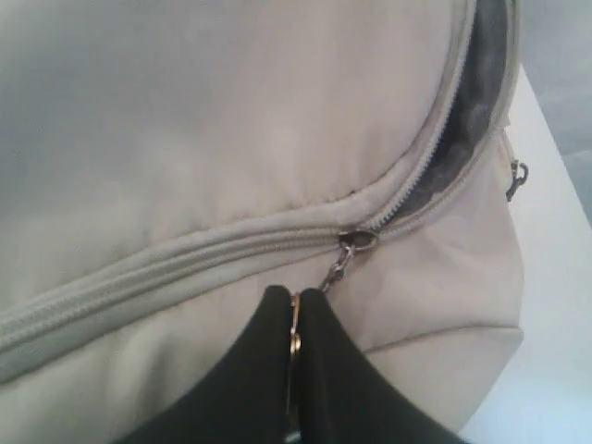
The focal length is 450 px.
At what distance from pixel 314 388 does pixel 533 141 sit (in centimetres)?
47.1

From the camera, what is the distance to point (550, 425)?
1.419 ft

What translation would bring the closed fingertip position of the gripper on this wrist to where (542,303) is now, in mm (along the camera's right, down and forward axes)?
(241, 67, 326)

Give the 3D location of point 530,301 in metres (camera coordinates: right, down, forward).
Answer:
(0.225, 0.095, 0.440)

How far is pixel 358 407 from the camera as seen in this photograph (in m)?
0.068

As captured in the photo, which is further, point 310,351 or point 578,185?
point 578,185

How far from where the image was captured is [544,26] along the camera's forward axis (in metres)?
0.508

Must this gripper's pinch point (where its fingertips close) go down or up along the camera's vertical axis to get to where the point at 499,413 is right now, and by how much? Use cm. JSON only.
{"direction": "down", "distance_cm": 15.3}

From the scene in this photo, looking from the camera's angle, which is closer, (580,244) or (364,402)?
(364,402)

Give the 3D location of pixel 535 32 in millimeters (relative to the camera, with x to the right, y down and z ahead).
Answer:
(270, -190, 517)

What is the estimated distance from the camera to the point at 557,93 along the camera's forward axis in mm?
531

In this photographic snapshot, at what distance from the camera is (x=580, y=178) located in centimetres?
50.2

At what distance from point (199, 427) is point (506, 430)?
1.423ft

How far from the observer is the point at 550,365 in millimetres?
442

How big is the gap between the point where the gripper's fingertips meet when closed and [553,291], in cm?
42.7

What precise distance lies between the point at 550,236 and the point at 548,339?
0.333 feet

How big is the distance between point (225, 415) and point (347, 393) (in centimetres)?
2.0

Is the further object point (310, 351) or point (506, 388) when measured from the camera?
point (506, 388)

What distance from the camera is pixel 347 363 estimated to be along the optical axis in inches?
3.25

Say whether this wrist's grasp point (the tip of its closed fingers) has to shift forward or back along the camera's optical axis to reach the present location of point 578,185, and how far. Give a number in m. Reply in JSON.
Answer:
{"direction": "forward", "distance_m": 0.378}

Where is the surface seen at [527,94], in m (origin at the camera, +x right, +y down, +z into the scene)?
(0.240, -0.111, 0.475)

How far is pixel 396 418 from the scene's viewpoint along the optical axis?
66 mm

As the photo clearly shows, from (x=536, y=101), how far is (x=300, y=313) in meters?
0.474

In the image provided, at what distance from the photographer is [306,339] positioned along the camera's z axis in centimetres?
9.3
